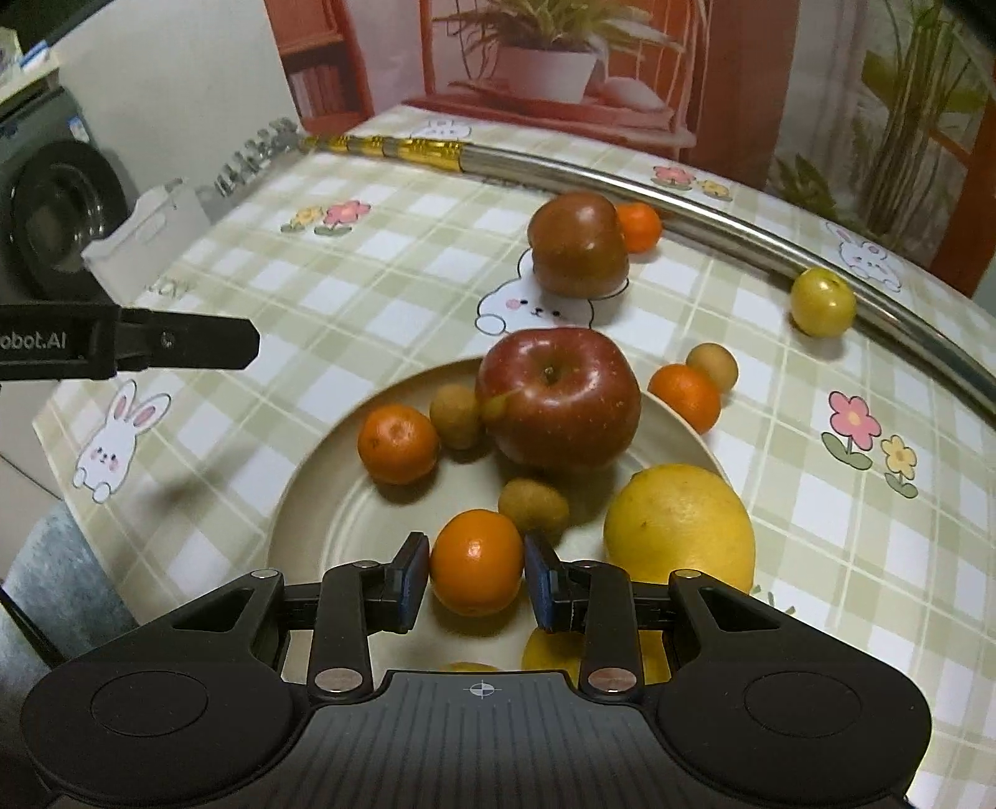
> If you reflected this image in a mirror held along its bottom edge, would the reflection show the long steel telescopic pole at (716, 213) to the right or left of the big red apple at (558, 398)?
right
> Pulling a string tight with the long steel telescopic pole at (716, 213) as the anchor and the small orange mandarin at (475, 562) as the far end, which way does it stretch in the image, left or right?
left
> If the camera moved only as far as the large yellow citrus at (680, 528) is away, would it still fall short of the dark brownish-red tomato-shaped fruit at (579, 252)?
yes
